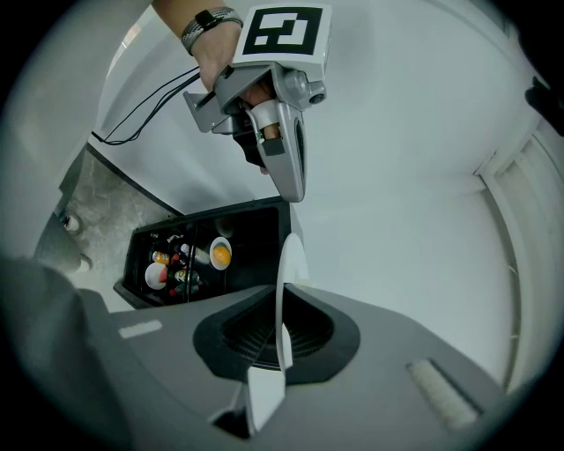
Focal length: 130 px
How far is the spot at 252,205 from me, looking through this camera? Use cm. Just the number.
39.3
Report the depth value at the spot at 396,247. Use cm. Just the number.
57.6
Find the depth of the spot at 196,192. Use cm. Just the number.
74.8
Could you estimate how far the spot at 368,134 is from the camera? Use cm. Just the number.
41.5
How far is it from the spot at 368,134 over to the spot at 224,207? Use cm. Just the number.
61.5
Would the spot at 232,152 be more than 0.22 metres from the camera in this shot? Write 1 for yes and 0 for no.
1
